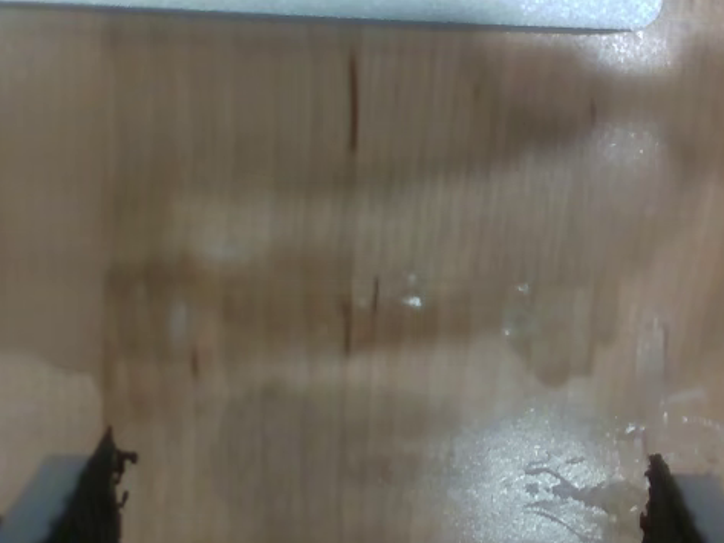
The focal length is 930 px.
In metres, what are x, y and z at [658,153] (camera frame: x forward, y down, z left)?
(0.160, -0.020, -0.051)

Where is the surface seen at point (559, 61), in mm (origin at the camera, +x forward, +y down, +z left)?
(157, -36, -34)

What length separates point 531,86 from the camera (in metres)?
0.16

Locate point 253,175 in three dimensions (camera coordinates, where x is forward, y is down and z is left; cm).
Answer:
(16.1, -1.7, 1.9)

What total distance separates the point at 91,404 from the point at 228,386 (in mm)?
25

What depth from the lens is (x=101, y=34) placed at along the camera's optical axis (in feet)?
0.51

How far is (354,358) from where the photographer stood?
0.550ft

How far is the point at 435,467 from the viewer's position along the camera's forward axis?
0.565 feet

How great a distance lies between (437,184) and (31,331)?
0.248ft

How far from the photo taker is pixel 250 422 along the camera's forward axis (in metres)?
0.17

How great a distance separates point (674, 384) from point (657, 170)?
0.129 feet

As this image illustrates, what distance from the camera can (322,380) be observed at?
0.17 meters

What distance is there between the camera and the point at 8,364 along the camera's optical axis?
168 millimetres

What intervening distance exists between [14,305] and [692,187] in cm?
12.0

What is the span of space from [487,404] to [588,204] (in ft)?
0.13

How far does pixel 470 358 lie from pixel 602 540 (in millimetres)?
43

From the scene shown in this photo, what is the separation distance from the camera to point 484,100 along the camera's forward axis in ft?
0.52

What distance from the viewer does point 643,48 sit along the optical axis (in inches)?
6.16
